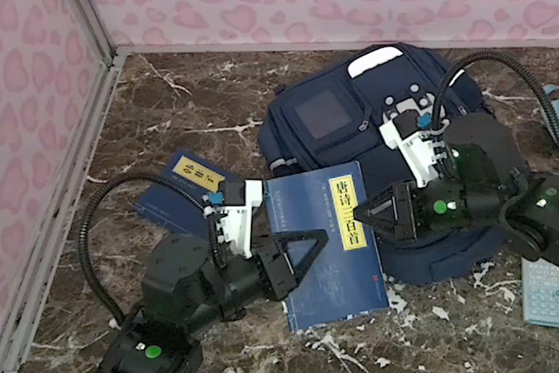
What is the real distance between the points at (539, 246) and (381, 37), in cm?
74.7
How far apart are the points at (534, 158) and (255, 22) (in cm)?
60.7
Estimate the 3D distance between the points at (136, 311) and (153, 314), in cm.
2.7
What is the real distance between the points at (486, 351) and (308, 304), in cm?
28.9
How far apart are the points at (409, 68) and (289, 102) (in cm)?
23.1
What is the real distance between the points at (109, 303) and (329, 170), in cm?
28.7
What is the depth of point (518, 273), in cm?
91.6
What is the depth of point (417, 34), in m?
1.253
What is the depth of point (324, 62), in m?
1.209
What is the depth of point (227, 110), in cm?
113.2
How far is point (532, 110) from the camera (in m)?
1.127
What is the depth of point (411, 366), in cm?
83.6
